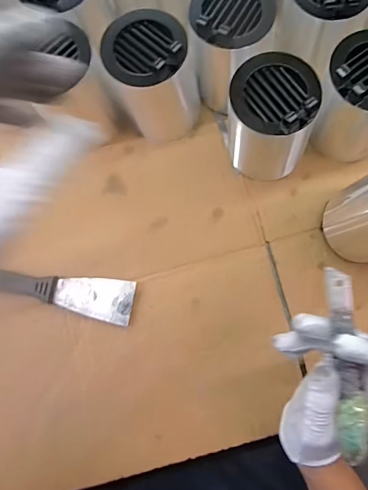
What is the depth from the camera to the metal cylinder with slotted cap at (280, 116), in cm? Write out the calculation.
Edge pixels: (273, 51), (273, 180)
True size across the view ≈ 13.7 cm
Apparent size = 180 - 51 = 129 px
Focal length ≈ 380 px
Depth = focal length · true size / apparent size = 380 · 13.7 / 129 = 40.4 cm
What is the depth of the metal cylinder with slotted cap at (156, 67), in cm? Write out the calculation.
Edge pixels: (149, 9), (150, 141)
True size across the view ≈ 14.4 cm
Apparent size = √((150 - 149)² + (141 - 9)²) = 132 px
Depth = focal length · true size / apparent size = 380 · 14.4 / 132 = 41.5 cm
